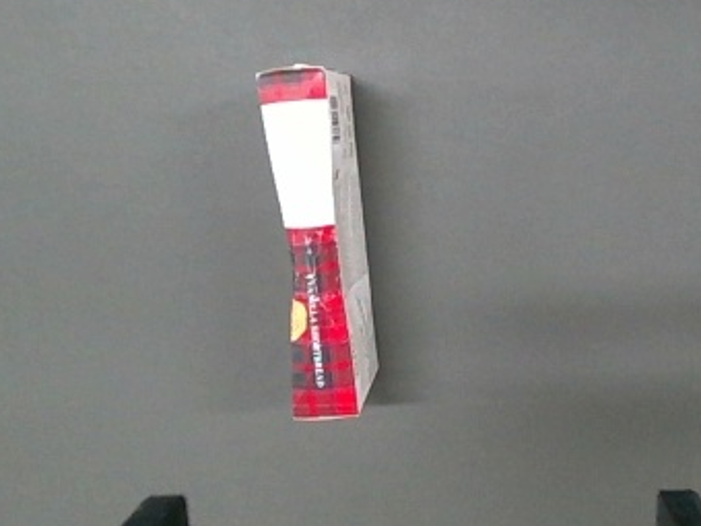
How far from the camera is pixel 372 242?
542mm

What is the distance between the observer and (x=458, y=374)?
553mm

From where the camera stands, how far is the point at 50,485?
2.017 feet

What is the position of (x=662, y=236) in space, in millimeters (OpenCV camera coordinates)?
(208, -18, 511)

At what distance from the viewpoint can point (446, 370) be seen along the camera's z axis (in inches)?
21.78

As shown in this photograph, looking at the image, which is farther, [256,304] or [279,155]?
[256,304]

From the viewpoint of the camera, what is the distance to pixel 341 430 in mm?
589

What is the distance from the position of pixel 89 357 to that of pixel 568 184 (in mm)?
349

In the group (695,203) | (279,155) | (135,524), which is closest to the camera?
(135,524)

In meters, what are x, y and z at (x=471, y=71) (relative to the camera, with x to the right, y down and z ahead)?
(0.078, -0.124, 0.508)

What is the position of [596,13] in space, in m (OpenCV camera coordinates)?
(0.156, -0.159, 0.489)

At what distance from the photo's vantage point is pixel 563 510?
1.852ft

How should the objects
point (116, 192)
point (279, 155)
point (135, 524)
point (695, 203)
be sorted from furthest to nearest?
1. point (116, 192)
2. point (695, 203)
3. point (279, 155)
4. point (135, 524)

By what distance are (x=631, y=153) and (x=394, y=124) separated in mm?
157

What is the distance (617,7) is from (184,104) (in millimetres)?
287

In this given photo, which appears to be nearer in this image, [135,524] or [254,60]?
[135,524]

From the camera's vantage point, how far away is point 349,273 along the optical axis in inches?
19.71

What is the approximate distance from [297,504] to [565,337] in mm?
227

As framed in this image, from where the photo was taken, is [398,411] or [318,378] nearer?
[318,378]

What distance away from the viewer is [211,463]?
59.3 cm

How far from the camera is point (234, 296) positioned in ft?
1.852

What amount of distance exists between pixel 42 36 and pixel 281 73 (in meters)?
0.174

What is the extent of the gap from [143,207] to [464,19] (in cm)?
24.7
